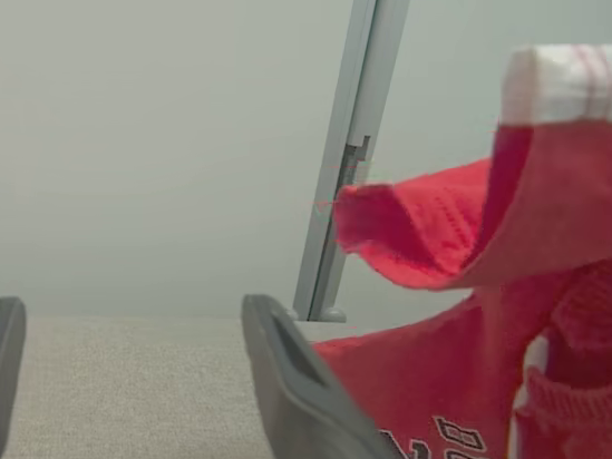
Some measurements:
(1) Give me the direct distance from the surface at 84,48 to the garment at pixel 601,214.
1. 58.4 centimeters 2. 189.7 centimeters 3. 105.3 centimeters
Solution: 1
(2) How much further from the lens than the garment at pixel 601,214 is the surface at 142,21?
1. 46.3 centimeters 2. 371.0 centimeters 3. 185.5 centimeters 4. 92.7 centimeters
Solution: 1
(3) Depth of the surface at 184,425 from the viewer?
1. 32.6 centimeters 2. 16.7 centimeters 3. 63.7 centimeters 4. 124.6 centimeters
Solution: 1
(4) What's the range from the camera to the surface at 294,66?
1. 71.1 centimeters 2. 48.5 centimeters
Solution: 1
(5) distance from camera to the surface at 46,376?
1. 56.4 centimeters 2. 12.7 centimeters 3. 34.3 centimeters 4. 20.8 centimeters
Solution: 3
(6) Which is the closer of the two, the surface at 84,48 or the surface at 592,110?
1. the surface at 592,110 2. the surface at 84,48
Solution: 1
(7) Give me the range from the camera to the surface at 190,387.
1. 56.3 centimeters 2. 86.3 centimeters 3. 132.4 centimeters 4. 36.7 centimeters
Solution: 4
